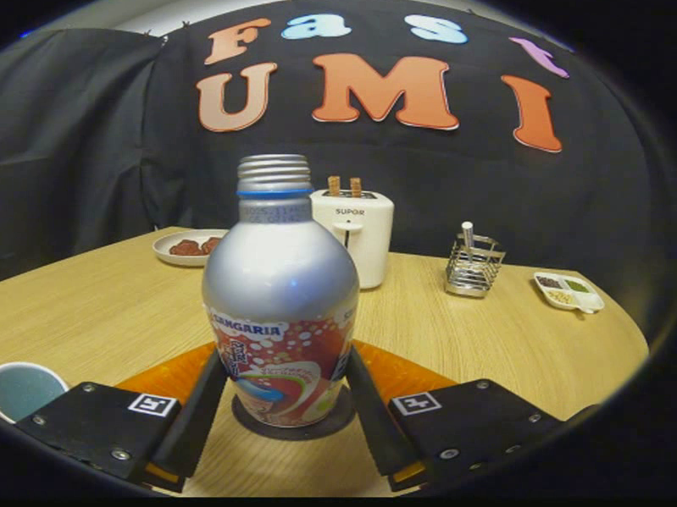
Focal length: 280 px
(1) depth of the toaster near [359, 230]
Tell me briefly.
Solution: About 41.1cm.
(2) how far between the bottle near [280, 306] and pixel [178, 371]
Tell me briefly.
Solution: Around 6.5cm.
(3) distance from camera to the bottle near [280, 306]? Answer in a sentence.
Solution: Its depth is about 8.9cm.
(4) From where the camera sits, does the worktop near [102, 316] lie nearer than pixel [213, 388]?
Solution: no
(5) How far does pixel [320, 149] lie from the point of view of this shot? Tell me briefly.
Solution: 74.2cm.
